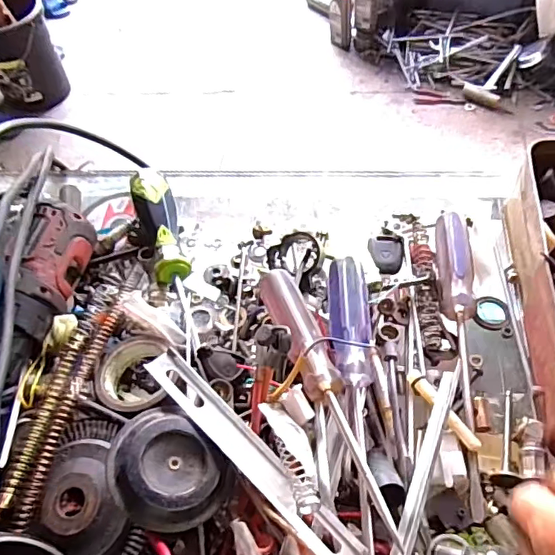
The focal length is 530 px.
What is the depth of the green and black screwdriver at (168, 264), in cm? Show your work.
Opposite edges: (143, 168), (194, 359)
Real span across the line of sight ≈ 15.1 cm
Span in pixels = sqrt((194 - 143)^2 + (359 - 168)^2) = 198 px
Distance from the camera = focal length * real span / span in pixels = 530 * 15.1 / 198 = 40.4 cm
